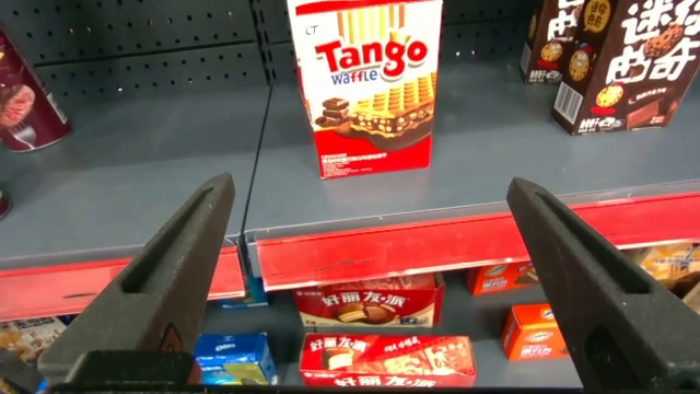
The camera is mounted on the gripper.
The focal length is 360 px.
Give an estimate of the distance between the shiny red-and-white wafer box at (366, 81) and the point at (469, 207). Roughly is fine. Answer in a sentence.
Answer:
As the crow flies, the shiny red-and-white wafer box at (366, 81) to the point at (469, 207) is 124 mm.
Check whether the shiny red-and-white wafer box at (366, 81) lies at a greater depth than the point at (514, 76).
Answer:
no
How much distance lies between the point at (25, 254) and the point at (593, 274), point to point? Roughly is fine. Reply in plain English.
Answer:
Straight-line distance, the point at (25, 254) to the point at (593, 274): 358 mm.
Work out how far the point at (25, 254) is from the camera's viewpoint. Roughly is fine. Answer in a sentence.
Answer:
The camera is separated from the point at (25, 254) by 271 mm.
